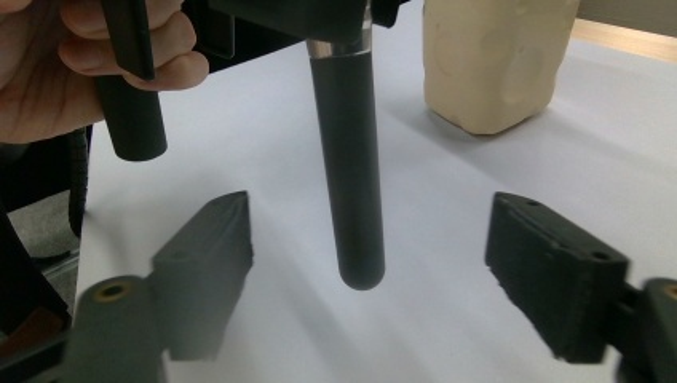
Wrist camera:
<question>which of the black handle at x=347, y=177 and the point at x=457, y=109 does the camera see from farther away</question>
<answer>My answer is the point at x=457, y=109.</answer>
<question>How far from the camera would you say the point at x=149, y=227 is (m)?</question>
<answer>Depth: 0.266 m.</answer>
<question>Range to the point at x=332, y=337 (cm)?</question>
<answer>Looks like 18.0 cm.</answer>
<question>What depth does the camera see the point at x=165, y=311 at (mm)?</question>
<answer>I'd say 65 mm.</answer>
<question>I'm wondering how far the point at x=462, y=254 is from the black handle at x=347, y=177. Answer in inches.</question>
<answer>Straight line: 5.1 in.</answer>
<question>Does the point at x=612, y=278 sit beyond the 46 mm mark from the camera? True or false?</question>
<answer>True.</answer>
